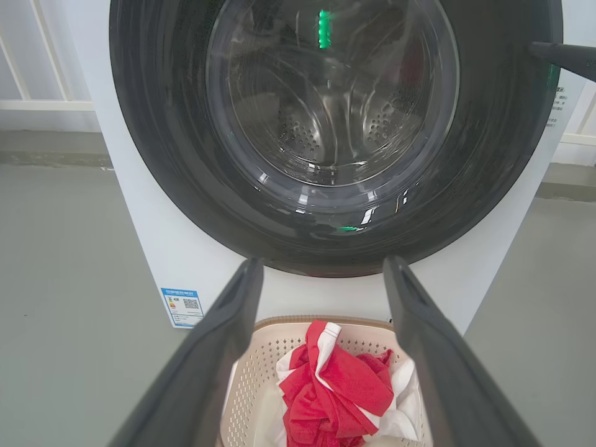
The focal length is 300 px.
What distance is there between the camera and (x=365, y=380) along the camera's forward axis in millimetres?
399

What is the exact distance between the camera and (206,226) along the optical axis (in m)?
0.439

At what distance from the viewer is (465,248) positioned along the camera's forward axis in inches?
17.51

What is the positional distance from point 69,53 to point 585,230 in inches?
79.58

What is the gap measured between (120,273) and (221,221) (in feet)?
1.777

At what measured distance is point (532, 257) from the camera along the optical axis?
0.833m

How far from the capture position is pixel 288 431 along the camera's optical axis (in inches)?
16.25

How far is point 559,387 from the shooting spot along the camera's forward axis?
50.6 cm

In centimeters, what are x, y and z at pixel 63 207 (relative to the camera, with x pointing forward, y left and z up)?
(112.0, 82.7, 5.5)

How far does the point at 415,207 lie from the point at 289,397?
1.099 feet

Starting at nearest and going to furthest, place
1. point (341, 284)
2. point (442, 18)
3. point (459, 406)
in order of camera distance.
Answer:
point (459, 406), point (442, 18), point (341, 284)

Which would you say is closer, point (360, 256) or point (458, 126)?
point (458, 126)

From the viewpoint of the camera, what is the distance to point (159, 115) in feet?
1.214

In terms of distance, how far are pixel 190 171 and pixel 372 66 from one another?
260 mm

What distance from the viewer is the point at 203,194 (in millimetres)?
418

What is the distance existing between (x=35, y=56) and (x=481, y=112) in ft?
5.390

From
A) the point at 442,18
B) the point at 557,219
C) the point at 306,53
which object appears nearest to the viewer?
the point at 442,18

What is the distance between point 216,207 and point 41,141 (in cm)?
149.3

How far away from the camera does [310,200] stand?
46.6cm

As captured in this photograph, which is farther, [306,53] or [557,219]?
[557,219]

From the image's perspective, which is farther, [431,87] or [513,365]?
[513,365]

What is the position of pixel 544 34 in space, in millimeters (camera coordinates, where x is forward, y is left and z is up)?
(255, -225, 174)

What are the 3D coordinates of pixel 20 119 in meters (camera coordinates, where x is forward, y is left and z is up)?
(1.467, 1.279, 0.481)
